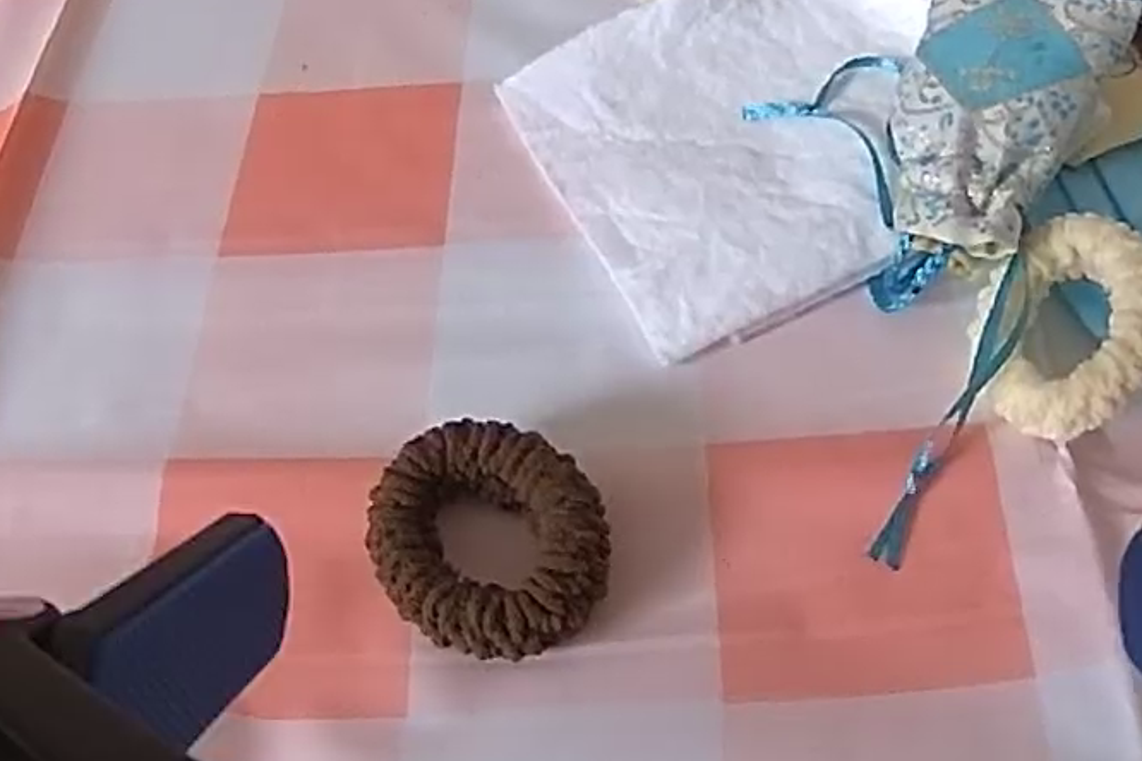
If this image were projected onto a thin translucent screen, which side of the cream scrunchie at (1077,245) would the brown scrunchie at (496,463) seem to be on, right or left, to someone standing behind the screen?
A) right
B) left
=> A
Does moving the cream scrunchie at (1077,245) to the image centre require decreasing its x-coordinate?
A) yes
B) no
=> A
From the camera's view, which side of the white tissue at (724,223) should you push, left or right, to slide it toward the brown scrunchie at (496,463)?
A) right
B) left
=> A
